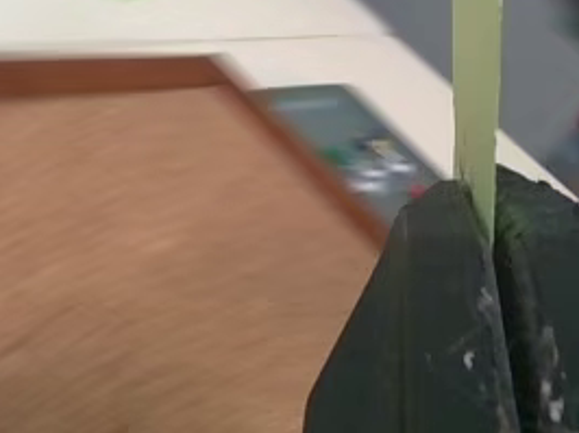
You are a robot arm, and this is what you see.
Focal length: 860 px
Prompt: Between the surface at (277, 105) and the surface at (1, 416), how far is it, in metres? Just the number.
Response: 0.239

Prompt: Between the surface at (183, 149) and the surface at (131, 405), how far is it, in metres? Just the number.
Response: 0.121

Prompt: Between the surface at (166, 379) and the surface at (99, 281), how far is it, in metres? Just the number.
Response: 0.033

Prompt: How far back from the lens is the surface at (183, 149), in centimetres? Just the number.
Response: 30.6

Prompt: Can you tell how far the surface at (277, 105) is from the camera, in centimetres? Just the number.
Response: 39.9

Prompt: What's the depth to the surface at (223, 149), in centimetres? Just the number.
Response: 32.1

